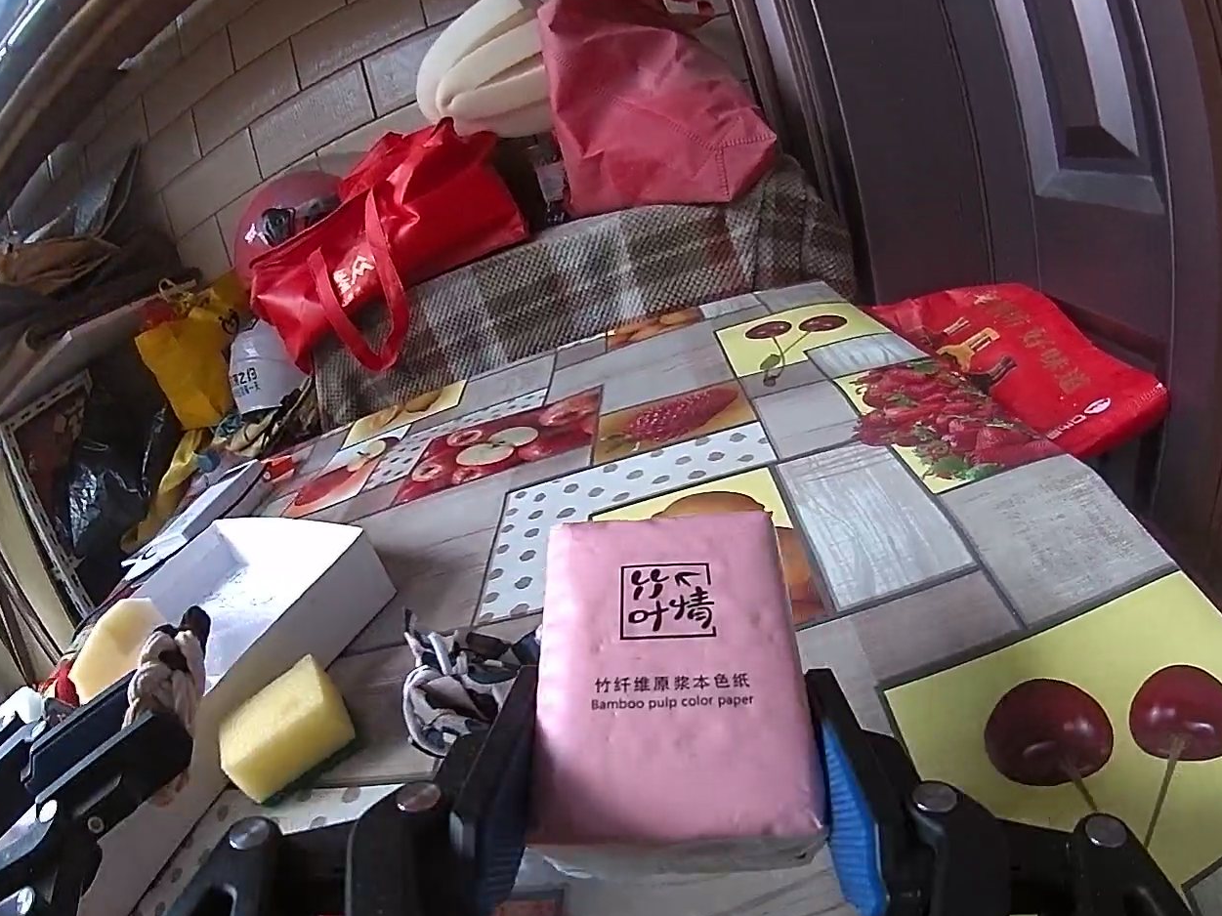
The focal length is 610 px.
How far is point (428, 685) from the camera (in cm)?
17.8
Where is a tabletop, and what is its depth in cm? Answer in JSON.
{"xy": [927, 539], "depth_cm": 22.4}
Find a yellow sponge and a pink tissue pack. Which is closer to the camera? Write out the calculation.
Yellow sponge: pixel (287, 728), depth ≈ 18.9 cm
Pink tissue pack: pixel (673, 684), depth ≈ 10.1 cm
Depths: 10.1 < 18.9
Closer: pink tissue pack
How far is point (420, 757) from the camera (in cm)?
20.3
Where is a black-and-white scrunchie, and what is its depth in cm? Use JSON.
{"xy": [453, 684], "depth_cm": 18.0}
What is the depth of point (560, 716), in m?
0.098
